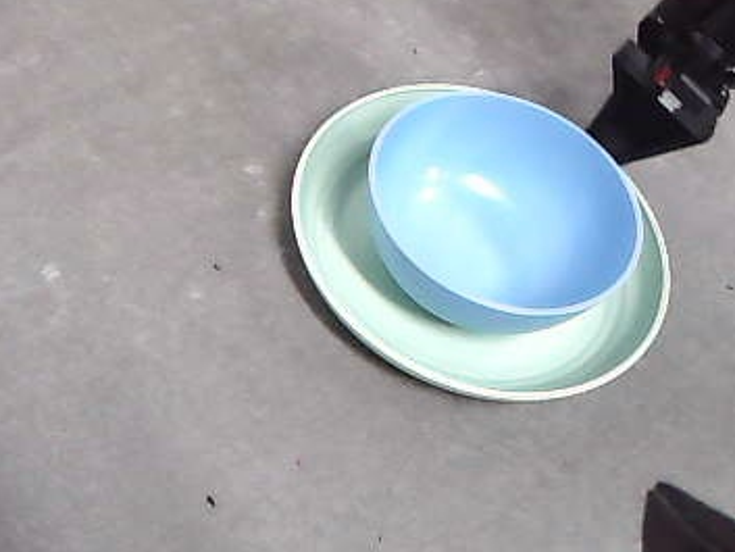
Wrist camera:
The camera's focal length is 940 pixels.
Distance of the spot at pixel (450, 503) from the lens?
I'd estimate 0.424 meters.
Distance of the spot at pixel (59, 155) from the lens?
I'd estimate 0.481 meters.
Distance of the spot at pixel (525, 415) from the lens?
I'd estimate 0.461 meters.
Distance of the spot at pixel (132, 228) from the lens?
I'd estimate 0.465 meters.
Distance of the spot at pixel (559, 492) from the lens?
I'd estimate 0.440 meters.
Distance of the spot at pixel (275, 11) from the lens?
I'd estimate 0.583 meters.
